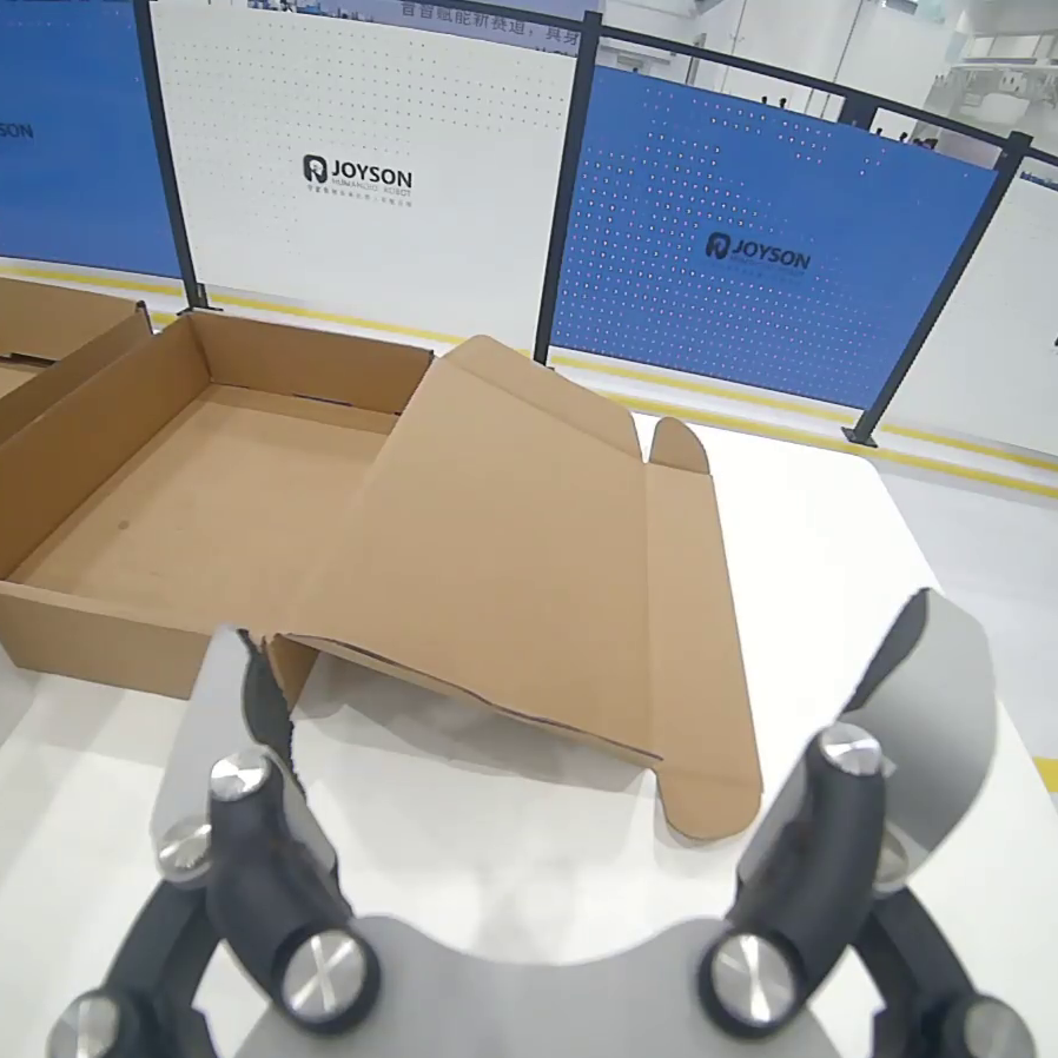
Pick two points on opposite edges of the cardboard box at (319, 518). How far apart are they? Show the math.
True span ≈ 48.0 cm
Edge pixels: (12, 439), (735, 625)
Apparent span = √((735 − 12)² + (625 − 439)²) = 747 px
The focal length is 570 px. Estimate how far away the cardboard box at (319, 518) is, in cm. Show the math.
Distance = focal length × true span / apparent span = 570 × 48.0 / 747 = 36.6 cm
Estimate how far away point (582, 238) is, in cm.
210.1
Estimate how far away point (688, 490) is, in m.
0.498
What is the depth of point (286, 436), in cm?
46.4
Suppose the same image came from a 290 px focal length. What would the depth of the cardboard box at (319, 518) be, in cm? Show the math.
Distance = focal length × true span / apparent span = 290 × 48.0 / 747 = 18.6 cm
